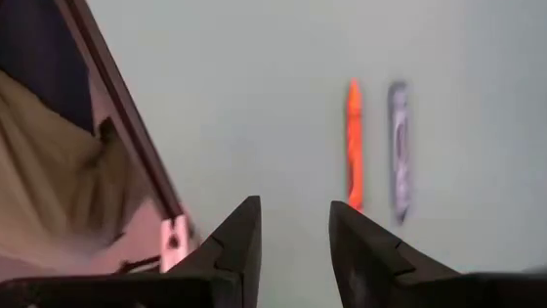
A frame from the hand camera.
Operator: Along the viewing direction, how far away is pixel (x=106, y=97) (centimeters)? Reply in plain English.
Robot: Estimated at 21.4 centimetres.
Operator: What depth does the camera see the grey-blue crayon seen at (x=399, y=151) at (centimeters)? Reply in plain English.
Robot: Roughly 20.2 centimetres.
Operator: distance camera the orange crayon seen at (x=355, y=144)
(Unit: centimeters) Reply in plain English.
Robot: Depth: 20.3 centimetres.
